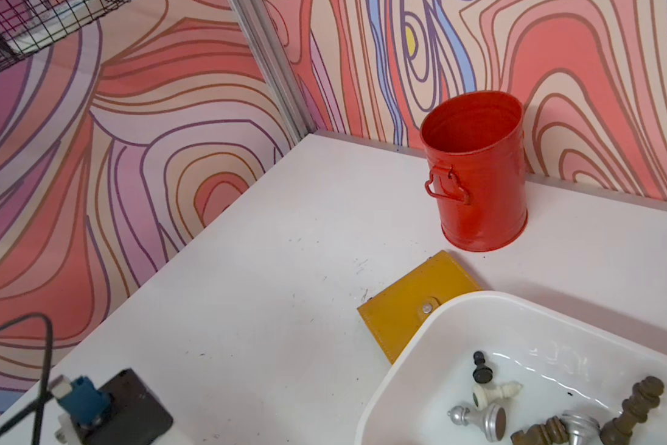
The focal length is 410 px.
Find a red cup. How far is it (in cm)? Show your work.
Position in the image: (470, 130)
Opposite edges: (430, 173), (525, 169)
Apparent span = sqrt((525 - 430)^2 + (173 - 169)^2) = 95 px
Physical span: about 9.3 cm
Depth = focal length * physical span / apparent span = 410 * 9.3 / 95 = 40.1 cm
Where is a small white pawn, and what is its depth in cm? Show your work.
Position in the image: (487, 392)
Opposite edges: (473, 396), (517, 394)
Apparent span = sqrt((517 - 473)^2 + (396 - 394)^2) = 44 px
Physical span: about 3.5 cm
Depth = focal length * physical span / apparent span = 410 * 3.5 / 44 = 32.6 cm
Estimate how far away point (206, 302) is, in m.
0.498
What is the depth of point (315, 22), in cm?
58.7
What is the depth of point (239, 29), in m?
0.624
